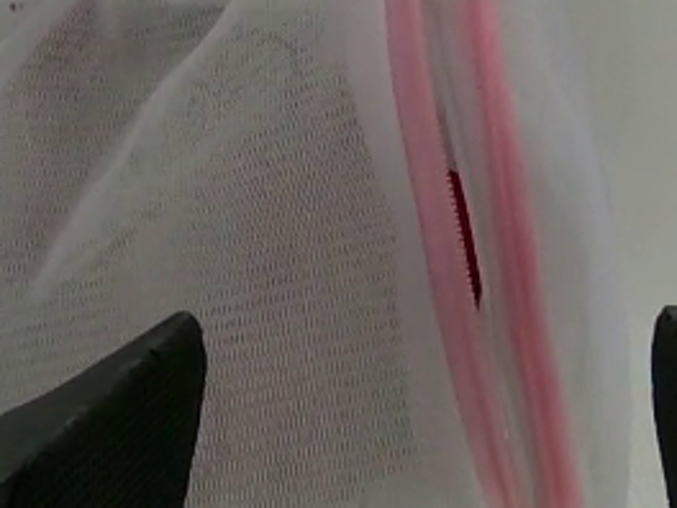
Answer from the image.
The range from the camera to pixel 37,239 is 0.205 m.
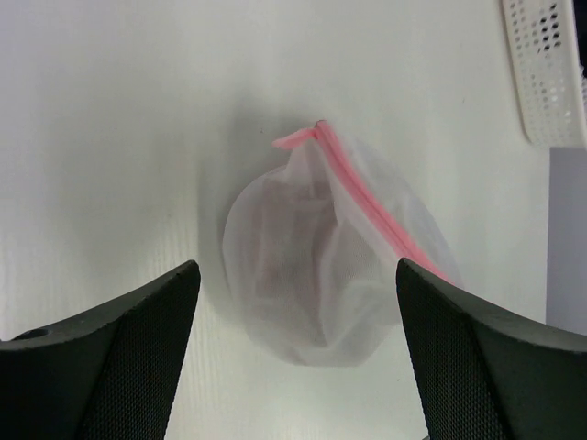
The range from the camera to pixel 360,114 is 0.351 m.
